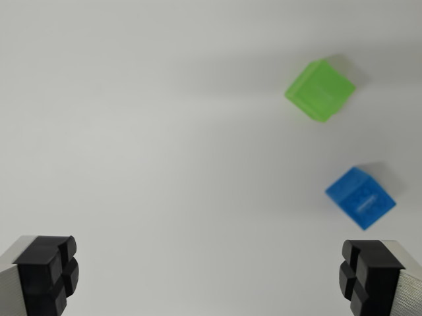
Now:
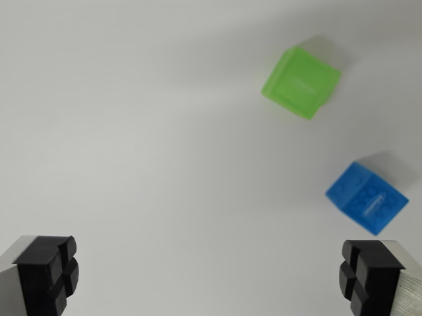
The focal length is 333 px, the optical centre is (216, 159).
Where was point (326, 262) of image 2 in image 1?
[316, 251]
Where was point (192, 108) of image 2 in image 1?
[222, 99]
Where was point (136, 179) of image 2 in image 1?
[163, 153]
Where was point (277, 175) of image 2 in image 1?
[286, 168]
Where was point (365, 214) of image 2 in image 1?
[358, 210]
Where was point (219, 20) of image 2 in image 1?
[259, 27]
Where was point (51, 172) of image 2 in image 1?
[89, 136]
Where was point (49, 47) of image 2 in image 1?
[108, 26]
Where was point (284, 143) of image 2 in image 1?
[297, 142]
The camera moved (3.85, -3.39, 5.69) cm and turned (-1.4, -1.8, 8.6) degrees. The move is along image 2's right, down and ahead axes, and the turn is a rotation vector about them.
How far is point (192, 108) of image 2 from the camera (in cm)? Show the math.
Same point in image 1: (222, 99)
Lens distortion: small
Corrected for the turn = (222, 99) rotated by (1.4, 1.8, -8.6) degrees = (223, 90)
Parallax in x = 223 - 192 = 31 px
Pixels from centre = 223 - 216 = 7 px
Depth = (focal length · move right - pixels from centre · move ahead) / parallax = (333 · 3.85 - 7 · 5.69) / 31 = (1282.05 - 39.83) / 31 = 1242.22 / 31 = 40.1 cm
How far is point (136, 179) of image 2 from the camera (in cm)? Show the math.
Same point in image 1: (163, 153)
Lens distortion: small
Corrected for the turn = (163, 153) rotated by (1.4, 1.8, -8.6) degrees = (173, 152)
Parallax in x = 173 - 136 = 37 px
Pixels from centre = 173 - 216 = -43 px
Depth = (focal length · move right - pixels from centre · move ahead) / parallax = (333 · 3.85 - (-43) · 5.69) / 37 = (1282.05 - (-244.67)) / 37 = 1526.72 / 37 = 41.3 cm
